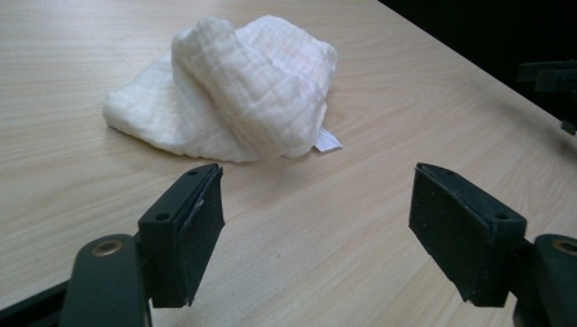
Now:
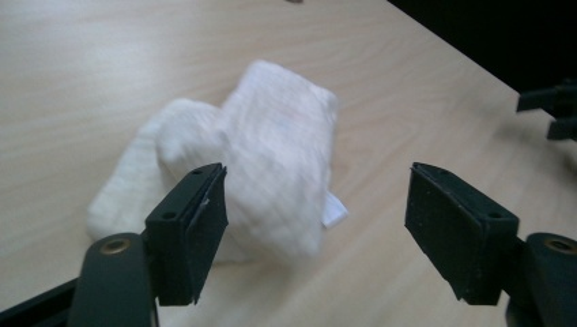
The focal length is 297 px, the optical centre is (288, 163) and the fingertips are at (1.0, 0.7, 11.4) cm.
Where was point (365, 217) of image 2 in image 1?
[358, 153]
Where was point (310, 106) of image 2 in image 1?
[311, 51]
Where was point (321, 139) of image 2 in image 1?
[320, 76]
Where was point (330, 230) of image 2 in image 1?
[323, 155]
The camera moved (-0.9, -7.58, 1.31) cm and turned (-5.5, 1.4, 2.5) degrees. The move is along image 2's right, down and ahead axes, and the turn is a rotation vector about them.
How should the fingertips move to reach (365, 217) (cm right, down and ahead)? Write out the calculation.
Match in image 1: (358, 153)
Lens distortion: small
Without the rotation = (358, 153) rotated by (5.5, -1.4, -2.5) degrees = (350, 122)
Parallax in y = 122 - 217 = -95 px
Pixels from centre = 122 - 163 = -41 px
Depth = (focal length · move down - pixels from centre · move ahead) / parallax = (297 · (-7.58) - (-41) · 1.31) / (-95) = (-2251.26 - (-53.71)) / (-95) = -2197.55 / (-95) = 23.1 cm
Right of the camera = (x - centre x) · depth / focal length = (365 - 288) · 23.1 / 297 = 6.0 cm
Down from the camera = (y - centre y) · depth / focal length = (217 - 163) · 23.1 / 297 = 4.2 cm
From the fingertips = (right, down, depth) - fingertips = (6.0, 4.2, 23.1) - (1.0, 0.7, 11.4) = (5.0, 3.5, 11.7) cm
Would the fingertips close on that exact spot? no
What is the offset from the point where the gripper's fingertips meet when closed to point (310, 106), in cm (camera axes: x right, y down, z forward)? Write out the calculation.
Match in image 1: (311, 51)
Lens distortion: small
Without the rotation = (311, 51) rotated by (5.5, -1.4, -2.5) degrees = (299, 17)
Parallax in y = 17 - 106 = -89 px
Pixels from centre = 17 - 163 = -146 px
Depth = (focal length · move down - pixels from centre · move ahead) / parallax = (297 · (-7.58) - (-146) · 1.31) / (-89) = (-2251.26 - (-191.26)) / (-89) = -2060 / (-89) = 23.1 cm
Right of the camera = (x - centre x) · depth / focal length = (310 - 288) · 23.1 / 297 = 1.7 cm
Down from the camera = (y - centre y) · depth / focal length = (106 - 163) · 23.1 / 297 = -4.4 cm
From the fingertips = (right, down, depth) - fingertips = (1.7, -4.4, 23.1) - (1.0, 0.7, 11.4) = (0.7, -5.1, 11.7) cm
Would the fingertips close on that exact spot? no
